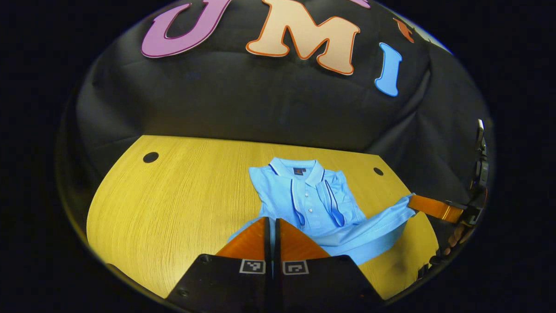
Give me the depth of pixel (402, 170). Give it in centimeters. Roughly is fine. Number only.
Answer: 61
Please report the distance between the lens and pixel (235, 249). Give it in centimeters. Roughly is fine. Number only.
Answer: 8
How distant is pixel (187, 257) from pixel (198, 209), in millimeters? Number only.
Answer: 113
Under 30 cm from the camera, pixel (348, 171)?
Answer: No
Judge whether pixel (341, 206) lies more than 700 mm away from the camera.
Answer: No
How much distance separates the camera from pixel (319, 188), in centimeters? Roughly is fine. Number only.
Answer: 35
